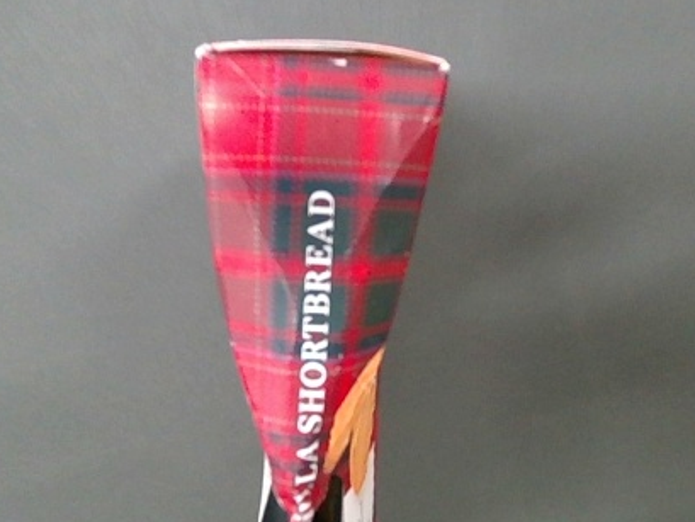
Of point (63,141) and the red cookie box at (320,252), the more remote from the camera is point (63,141).
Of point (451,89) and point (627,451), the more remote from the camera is point (627,451).
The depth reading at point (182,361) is 30 centimeters.
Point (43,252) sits 29 centimeters from the camera.
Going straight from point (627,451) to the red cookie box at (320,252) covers 25 centimeters.
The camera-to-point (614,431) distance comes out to 31 centimeters.
